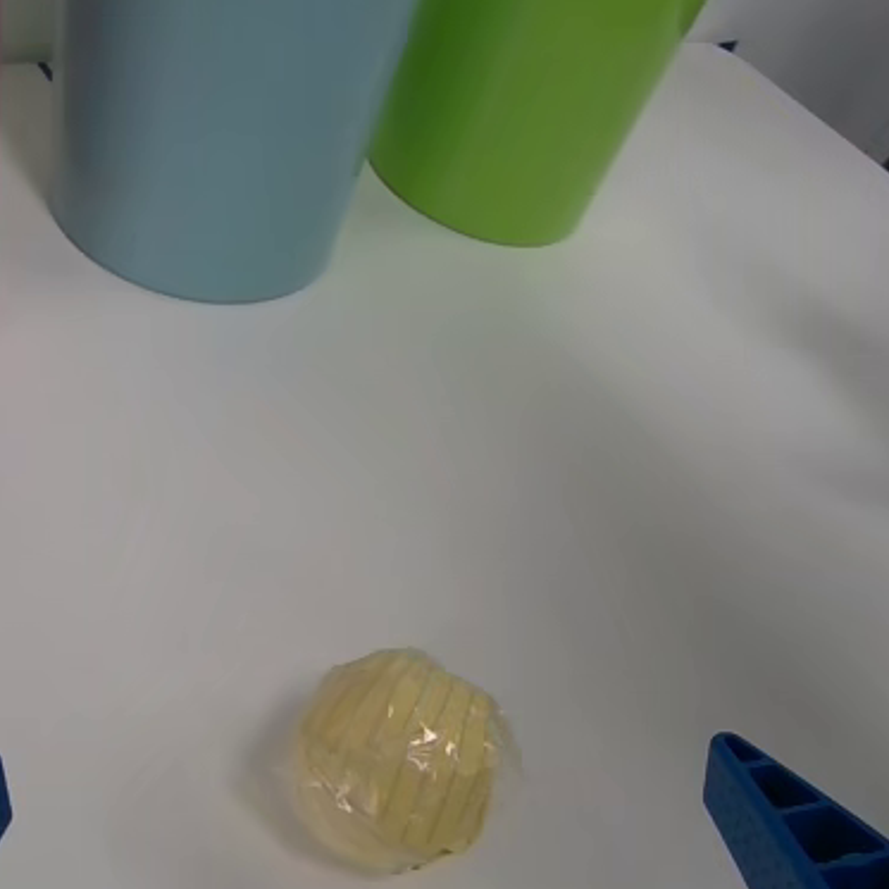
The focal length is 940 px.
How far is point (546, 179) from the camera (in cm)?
54.1
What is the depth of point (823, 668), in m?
0.428
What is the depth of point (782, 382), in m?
0.573
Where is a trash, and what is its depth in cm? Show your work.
Pixel: (401, 761)
Edge pixels: (337, 856), (452, 675)
Size in pixels = √((452 - 337)² + (856 - 675)²) = 214 px
Actual size ≈ 6.6 cm
Distance = focal length × actual size / size in pixels = 940 × 6.6 / 214 = 29.0 cm
